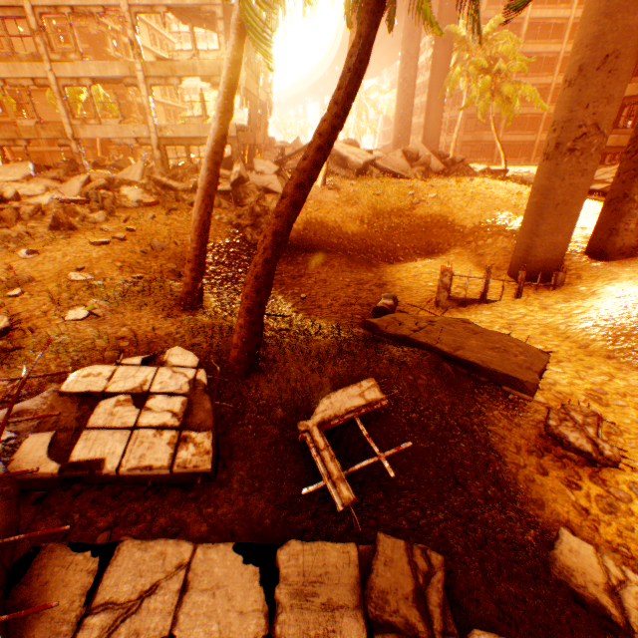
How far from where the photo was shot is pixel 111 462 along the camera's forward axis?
3.57 meters

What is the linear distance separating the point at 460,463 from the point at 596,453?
220cm

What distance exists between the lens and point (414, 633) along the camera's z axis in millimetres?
2766

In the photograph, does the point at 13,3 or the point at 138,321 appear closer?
the point at 138,321

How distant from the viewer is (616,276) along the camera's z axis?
439 inches

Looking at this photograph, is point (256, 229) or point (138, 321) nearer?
point (138, 321)

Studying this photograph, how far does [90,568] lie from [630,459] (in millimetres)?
7224

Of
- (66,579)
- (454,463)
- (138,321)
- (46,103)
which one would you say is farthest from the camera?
(46,103)

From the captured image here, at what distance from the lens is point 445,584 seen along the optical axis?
10.5ft

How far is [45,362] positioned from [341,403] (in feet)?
15.8

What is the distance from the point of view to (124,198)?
13484mm

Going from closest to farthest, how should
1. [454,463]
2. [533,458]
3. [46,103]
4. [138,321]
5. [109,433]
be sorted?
[109,433] → [454,463] → [533,458] → [138,321] → [46,103]

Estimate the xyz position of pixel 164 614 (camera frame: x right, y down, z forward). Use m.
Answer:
(-1.37, 2.62, 2.83)

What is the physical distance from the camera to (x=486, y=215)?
53.8 feet

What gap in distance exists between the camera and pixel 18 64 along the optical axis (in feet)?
58.2

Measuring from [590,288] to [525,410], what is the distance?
7.73m

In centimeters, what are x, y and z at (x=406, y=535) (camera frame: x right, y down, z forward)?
(102, 253, 372)

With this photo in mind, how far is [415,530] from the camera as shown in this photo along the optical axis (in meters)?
3.82

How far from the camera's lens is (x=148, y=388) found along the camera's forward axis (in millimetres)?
4461

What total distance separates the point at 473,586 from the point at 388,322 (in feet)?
17.2

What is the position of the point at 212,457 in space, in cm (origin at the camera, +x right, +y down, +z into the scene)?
(-130, 168, 389)

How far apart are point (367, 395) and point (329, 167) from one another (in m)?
17.2

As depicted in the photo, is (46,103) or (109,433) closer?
(109,433)
